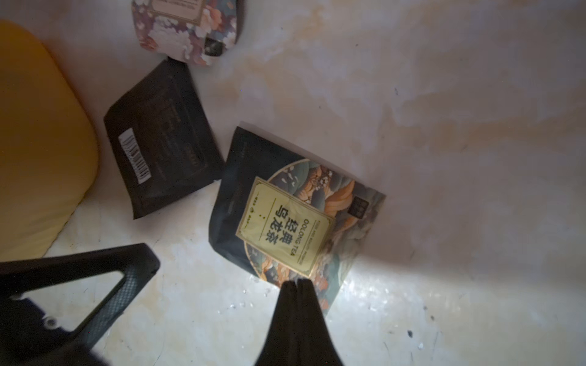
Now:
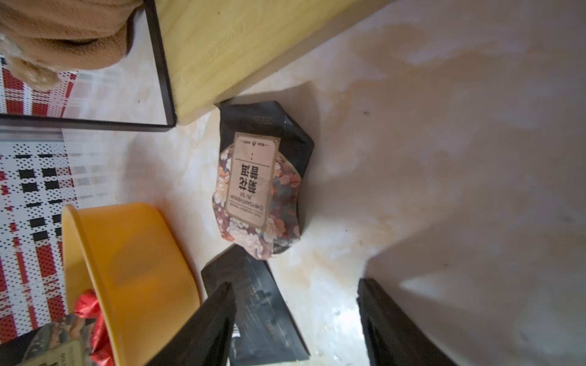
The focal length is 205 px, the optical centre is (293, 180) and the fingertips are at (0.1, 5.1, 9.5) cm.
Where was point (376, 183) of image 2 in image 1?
out of view
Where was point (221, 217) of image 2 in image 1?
[143, 20]
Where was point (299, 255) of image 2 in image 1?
[231, 66]
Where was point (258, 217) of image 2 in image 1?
[192, 9]
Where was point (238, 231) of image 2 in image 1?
[164, 31]
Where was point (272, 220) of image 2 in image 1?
[207, 12]
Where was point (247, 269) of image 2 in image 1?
[170, 90]
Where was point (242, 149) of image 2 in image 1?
out of view
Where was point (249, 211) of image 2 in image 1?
[181, 4]
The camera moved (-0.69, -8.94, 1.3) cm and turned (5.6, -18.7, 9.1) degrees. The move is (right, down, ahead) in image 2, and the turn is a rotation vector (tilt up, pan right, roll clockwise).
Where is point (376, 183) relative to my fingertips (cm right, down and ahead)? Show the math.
In image 1: out of view, so can't triangulate
Depth ≈ 9.2 cm
Right of the camera = (x − centre x) × depth ÷ focal length = (376 − 293) × 9.2 ÷ 205 = 3.7 cm
Down from the camera = (y − centre y) × depth ÷ focal length = (183 − 180) × 9.2 ÷ 205 = 0.1 cm
From the fingertips = (right, down, depth) − fingertips = (3.7, 0.1, 9.2) − (0.1, 5.1, 9.5) = (3.6, -5.0, -0.3) cm
Between the fingers? no
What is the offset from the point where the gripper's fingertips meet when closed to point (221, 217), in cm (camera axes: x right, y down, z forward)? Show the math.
In image 1: (143, 20)
Lens distortion: small, but non-square pixels can throw off triangulation
Depth ≈ 14.1 cm
Right of the camera ≈ -4.9 cm
Down from the camera ≈ 2.4 cm
From the fingertips = (right, down, depth) − fingertips = (-4.9, 2.4, 14.1) − (0.1, 5.1, 9.5) = (-5.0, -2.7, 4.6) cm
Between the fingers? no
